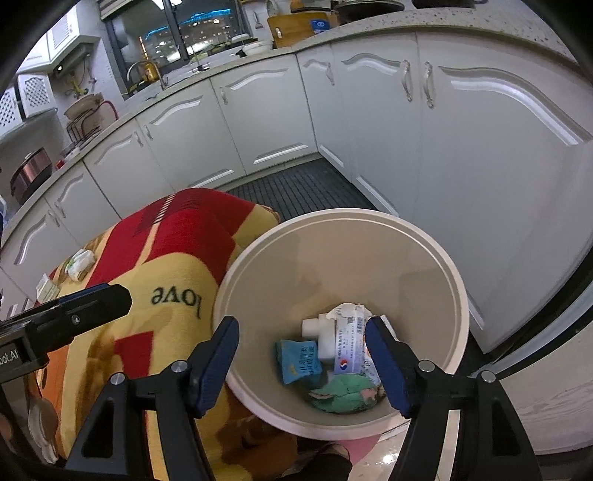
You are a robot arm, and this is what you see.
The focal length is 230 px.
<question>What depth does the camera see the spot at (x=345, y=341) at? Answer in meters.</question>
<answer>Approximately 0.344 m.</answer>
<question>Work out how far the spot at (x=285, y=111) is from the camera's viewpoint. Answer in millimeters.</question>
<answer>Approximately 1078 mm.</answer>
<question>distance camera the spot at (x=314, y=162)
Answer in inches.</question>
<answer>It's about 52.1 in away.</answer>
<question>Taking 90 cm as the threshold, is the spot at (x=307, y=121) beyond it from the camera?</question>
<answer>yes</answer>
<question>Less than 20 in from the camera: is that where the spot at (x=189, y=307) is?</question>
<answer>yes</answer>
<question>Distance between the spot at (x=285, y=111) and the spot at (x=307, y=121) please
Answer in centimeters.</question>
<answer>Estimated: 14.9 cm.</answer>
